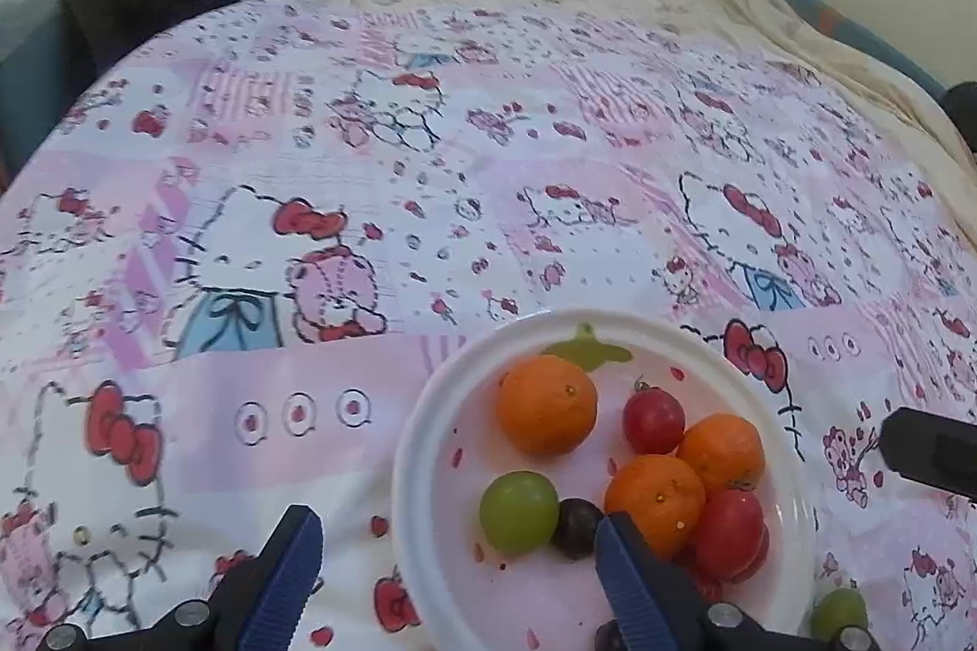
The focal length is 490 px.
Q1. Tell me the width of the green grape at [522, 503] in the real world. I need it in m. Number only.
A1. 0.032

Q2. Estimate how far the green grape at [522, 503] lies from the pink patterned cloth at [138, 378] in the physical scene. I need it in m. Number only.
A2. 0.170

